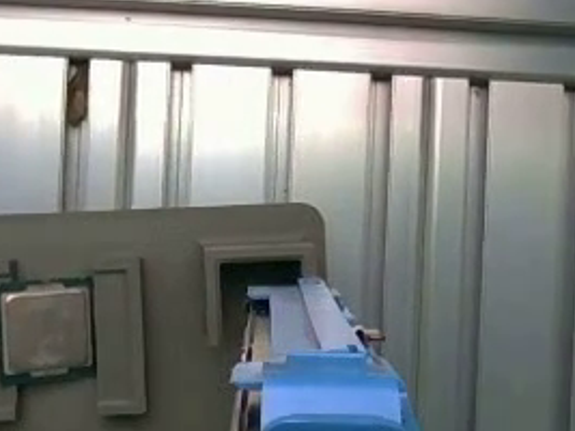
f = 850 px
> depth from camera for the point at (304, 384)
0.119 metres.
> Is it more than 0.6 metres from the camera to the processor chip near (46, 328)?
No.
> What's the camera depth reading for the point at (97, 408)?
0.314 metres.
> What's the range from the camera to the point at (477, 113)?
0.348 metres.
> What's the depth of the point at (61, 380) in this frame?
0.321 metres.
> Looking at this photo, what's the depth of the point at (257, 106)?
0.337 metres.
